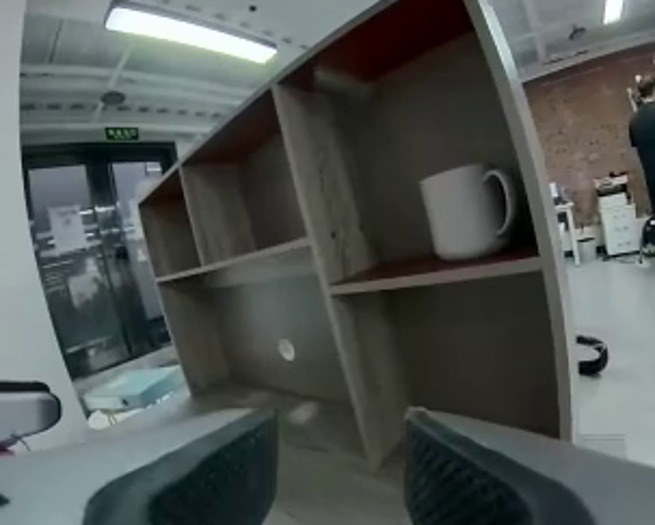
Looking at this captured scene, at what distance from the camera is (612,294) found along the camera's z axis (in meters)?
2.151

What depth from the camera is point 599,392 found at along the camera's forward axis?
118.9cm

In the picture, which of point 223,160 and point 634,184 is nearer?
point 223,160

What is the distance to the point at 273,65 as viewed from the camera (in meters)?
2.911

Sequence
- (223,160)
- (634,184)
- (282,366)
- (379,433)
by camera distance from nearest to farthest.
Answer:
(379,433)
(223,160)
(282,366)
(634,184)

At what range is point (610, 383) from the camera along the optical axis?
1.210m

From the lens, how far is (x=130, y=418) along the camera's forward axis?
78.0 cm

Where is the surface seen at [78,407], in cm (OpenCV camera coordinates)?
(-69.5, 40.7, 75.4)

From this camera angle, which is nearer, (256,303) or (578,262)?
(256,303)

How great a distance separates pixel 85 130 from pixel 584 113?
5804mm

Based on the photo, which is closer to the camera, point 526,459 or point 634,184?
point 526,459

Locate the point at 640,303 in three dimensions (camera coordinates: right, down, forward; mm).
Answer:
(2300, 328, 1809)

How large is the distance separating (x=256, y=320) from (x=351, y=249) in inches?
16.43

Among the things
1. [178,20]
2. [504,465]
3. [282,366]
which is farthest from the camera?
[178,20]

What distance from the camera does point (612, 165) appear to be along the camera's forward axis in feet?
9.986

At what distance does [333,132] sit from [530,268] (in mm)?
327

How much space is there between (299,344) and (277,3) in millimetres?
2586

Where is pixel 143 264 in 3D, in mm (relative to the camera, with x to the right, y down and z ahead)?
(-2042, 35, 3382)

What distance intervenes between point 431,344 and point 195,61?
3071 millimetres

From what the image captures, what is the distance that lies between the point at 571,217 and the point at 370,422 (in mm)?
4213

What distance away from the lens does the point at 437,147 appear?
397mm

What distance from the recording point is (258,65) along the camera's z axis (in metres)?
2.845

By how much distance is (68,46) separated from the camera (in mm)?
1732
